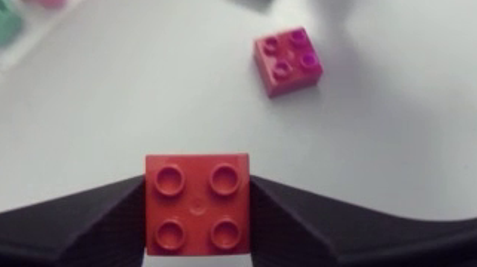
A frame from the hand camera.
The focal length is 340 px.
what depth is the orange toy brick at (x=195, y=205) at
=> I'd estimate 3.8 in.
